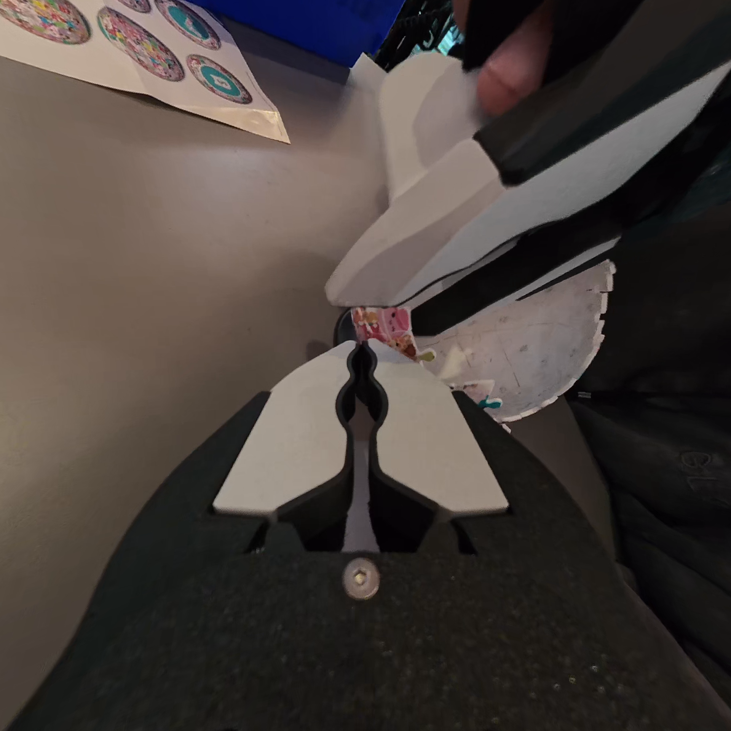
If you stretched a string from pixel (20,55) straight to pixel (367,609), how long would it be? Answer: About 26.6 cm
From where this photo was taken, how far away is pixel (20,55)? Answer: About 14.6 cm
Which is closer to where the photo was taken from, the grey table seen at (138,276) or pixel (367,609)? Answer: Pixel (367,609)
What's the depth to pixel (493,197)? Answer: About 6.4 cm
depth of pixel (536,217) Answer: About 7.7 cm
